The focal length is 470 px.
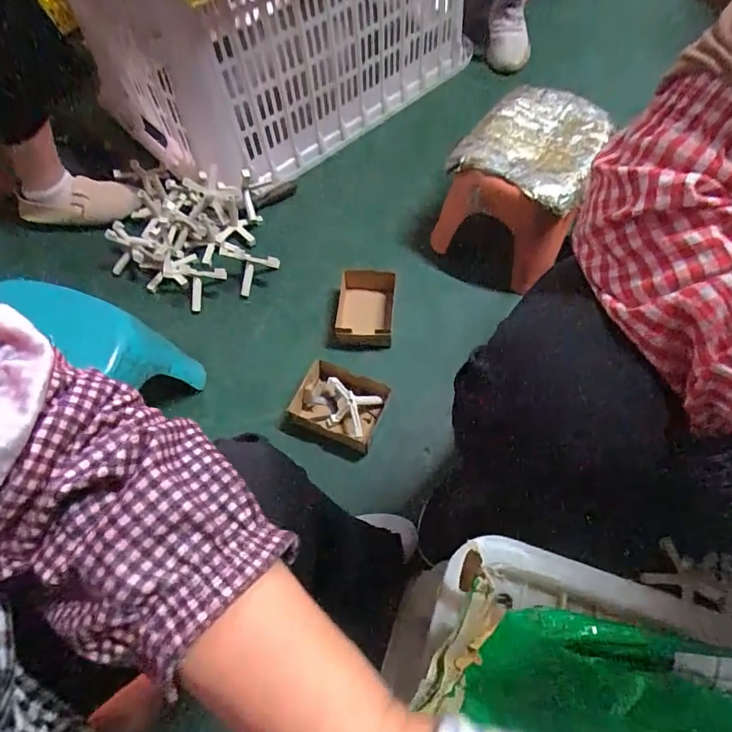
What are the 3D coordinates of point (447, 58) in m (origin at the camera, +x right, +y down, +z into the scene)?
(0.205, -0.777, 1.197)

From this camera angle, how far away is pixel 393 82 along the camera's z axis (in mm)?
1228

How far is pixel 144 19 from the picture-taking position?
0.784 m

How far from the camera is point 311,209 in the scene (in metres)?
1.055

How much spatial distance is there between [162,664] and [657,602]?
0.911 ft

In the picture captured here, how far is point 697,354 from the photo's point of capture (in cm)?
25.6

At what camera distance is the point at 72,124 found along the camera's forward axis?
0.969 m

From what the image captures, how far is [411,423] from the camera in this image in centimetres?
76.9

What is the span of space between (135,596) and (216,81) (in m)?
0.830

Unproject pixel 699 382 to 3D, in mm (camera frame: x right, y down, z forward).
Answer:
(182, 9, 259)

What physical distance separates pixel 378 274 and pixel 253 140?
0.407 meters

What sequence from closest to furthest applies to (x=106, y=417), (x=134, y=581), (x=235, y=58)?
(x=134, y=581) < (x=106, y=417) < (x=235, y=58)

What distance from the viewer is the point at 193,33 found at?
70.8 cm

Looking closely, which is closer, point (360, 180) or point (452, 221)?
point (452, 221)

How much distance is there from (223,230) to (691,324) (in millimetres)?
898

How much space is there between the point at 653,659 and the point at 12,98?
1.091m

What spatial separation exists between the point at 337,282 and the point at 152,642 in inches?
30.59

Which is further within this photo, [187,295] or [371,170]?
[371,170]

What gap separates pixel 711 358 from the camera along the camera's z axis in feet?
0.818

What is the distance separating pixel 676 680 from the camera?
9.45 inches

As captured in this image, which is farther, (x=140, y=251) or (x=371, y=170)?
(x=371, y=170)

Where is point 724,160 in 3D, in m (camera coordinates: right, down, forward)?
(0.188, -0.108, 0.249)

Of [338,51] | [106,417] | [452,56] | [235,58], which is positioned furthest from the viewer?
[452,56]
